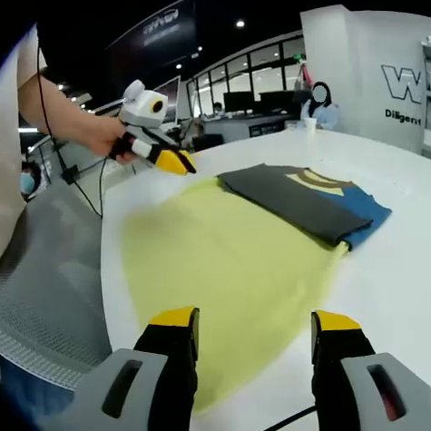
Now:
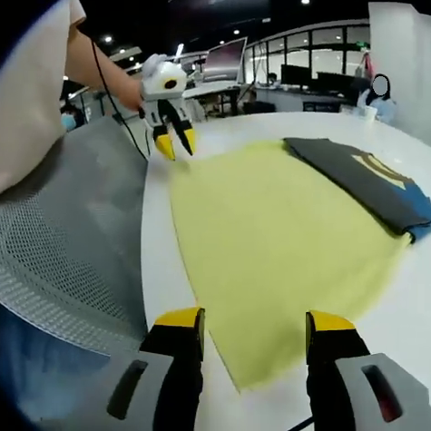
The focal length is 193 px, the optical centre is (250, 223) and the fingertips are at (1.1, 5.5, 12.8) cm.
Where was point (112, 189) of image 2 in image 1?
[77, 248]
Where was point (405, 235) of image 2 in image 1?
[339, 245]
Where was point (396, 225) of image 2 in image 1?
[328, 237]
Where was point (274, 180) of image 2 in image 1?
[207, 220]
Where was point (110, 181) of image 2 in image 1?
[75, 240]
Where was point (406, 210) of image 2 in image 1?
[342, 217]
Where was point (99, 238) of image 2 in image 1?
[72, 295]
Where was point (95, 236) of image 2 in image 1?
[69, 293]
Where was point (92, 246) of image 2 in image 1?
[67, 302]
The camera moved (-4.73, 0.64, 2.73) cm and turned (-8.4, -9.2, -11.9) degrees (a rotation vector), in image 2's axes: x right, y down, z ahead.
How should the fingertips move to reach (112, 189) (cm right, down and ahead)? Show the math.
Same point in image 1: (77, 248)
Lens distortion: too large to triangulate
Depth ≈ 22.4 cm
Right of the camera ≈ -20.1 cm
Down from the camera ≈ -5.0 cm
Offset = (right, down, depth) − fingertips = (-20.1, -5.0, 22.4) − (1.1, 5.5, 12.8) = (-21.2, -10.5, 9.6) cm
Would the fingertips close on that exact spot? no
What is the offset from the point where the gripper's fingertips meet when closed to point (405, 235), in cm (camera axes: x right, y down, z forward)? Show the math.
Same point in image 1: (339, 245)
Lens distortion: too large to triangulate
Depth ≈ 18.3 cm
Right of the camera ≈ 19.2 cm
Down from the camera ≈ 1.5 cm
Offset = (right, down, depth) − fingertips = (19.2, 1.5, 18.3) − (1.1, 5.5, 12.8) = (18.1, -4.0, 5.5) cm
Would the fingertips close on that exact spot? no
